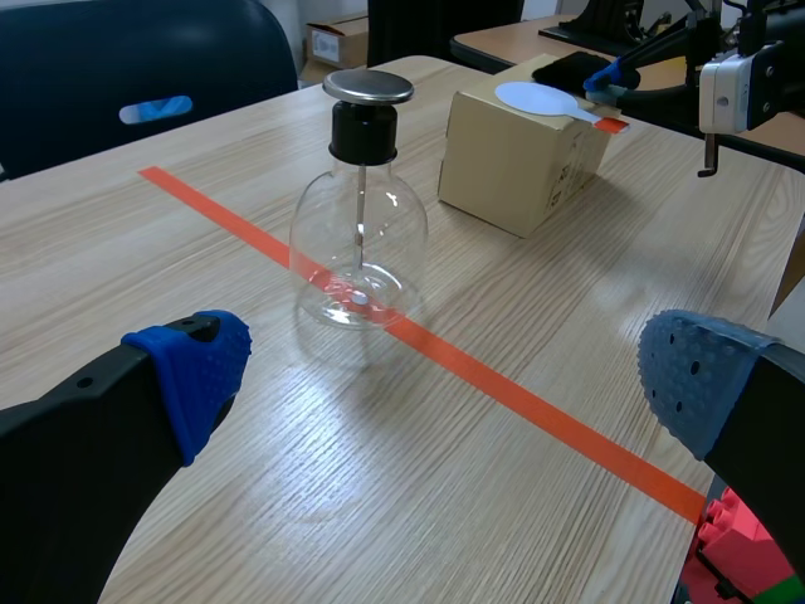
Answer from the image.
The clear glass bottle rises 156 millimeters from the work surface.
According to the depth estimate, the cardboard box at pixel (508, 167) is 414 millimeters from the camera.
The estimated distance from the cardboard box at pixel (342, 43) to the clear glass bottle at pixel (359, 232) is 2632 millimeters.
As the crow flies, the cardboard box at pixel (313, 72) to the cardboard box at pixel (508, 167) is 2628 millimeters.
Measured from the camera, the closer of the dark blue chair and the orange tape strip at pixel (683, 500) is the orange tape strip.
